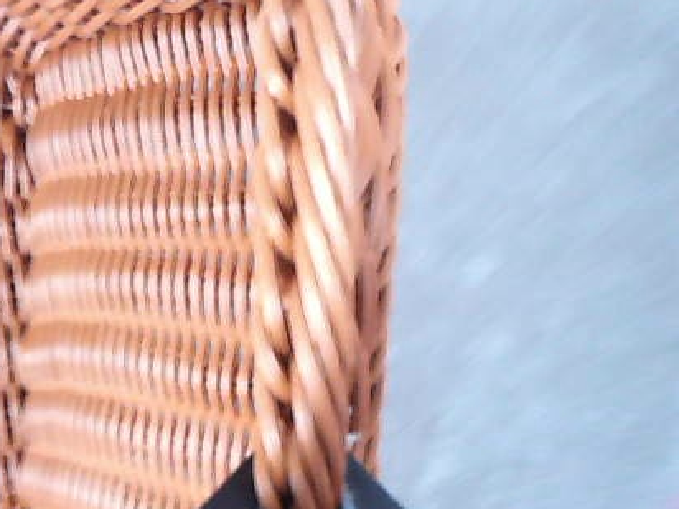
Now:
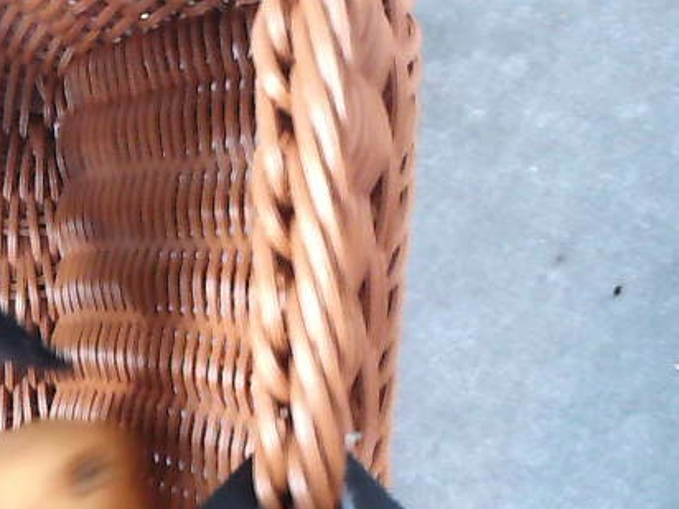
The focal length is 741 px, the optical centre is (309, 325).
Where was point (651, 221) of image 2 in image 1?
hidden
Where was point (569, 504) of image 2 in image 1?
out of view
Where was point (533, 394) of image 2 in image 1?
hidden
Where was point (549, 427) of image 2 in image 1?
hidden
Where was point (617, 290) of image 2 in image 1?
hidden
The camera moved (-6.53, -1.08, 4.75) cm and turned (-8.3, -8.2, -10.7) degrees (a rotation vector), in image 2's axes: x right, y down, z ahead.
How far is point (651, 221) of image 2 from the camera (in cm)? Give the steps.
In image 1: hidden, so can't triangulate
Estimated depth ≈ 28.3 cm
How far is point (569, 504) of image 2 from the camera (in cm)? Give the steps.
In image 1: out of view, so can't triangulate
Estimated depth ≈ 28.5 cm
